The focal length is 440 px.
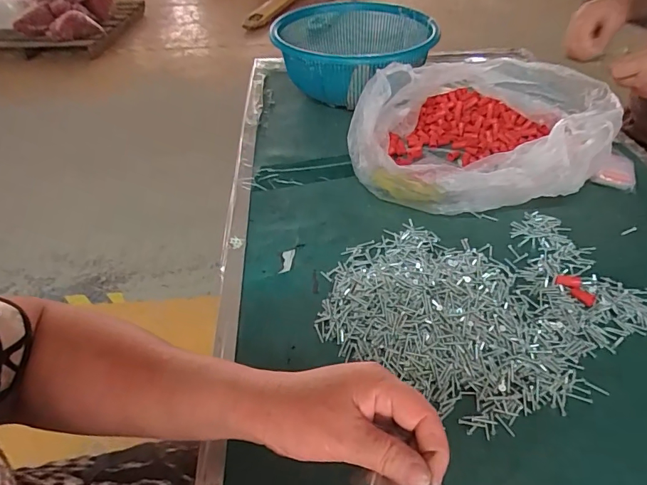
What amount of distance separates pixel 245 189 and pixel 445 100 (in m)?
0.376

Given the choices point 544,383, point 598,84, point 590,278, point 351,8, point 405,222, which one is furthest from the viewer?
point 351,8

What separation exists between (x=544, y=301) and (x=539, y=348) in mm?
64

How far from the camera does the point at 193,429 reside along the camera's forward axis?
297 millimetres

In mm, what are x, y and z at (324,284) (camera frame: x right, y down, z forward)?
(2, 45, 474)

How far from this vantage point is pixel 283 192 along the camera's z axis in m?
0.605

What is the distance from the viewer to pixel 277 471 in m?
0.324

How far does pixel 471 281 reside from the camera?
0.436 m

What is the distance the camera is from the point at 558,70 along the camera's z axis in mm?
642

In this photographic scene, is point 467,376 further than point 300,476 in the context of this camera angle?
Yes

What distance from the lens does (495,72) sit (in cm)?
69.1

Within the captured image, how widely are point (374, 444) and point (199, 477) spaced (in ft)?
0.516

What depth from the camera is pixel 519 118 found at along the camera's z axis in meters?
0.686

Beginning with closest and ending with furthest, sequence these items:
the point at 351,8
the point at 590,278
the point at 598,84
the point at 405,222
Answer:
the point at 590,278, the point at 405,222, the point at 598,84, the point at 351,8

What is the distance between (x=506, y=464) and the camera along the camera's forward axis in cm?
32.3

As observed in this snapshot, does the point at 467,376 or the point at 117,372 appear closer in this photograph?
the point at 117,372

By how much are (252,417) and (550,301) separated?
31.9 cm

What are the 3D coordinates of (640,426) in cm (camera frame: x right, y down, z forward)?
(25.4, 14.7, 33.6)

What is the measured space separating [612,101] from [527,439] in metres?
0.473

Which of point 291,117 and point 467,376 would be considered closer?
point 467,376

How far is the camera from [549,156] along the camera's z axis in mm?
519

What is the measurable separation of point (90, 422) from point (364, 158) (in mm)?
411

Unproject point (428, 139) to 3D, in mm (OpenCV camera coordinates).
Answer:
(166, -161, 675)
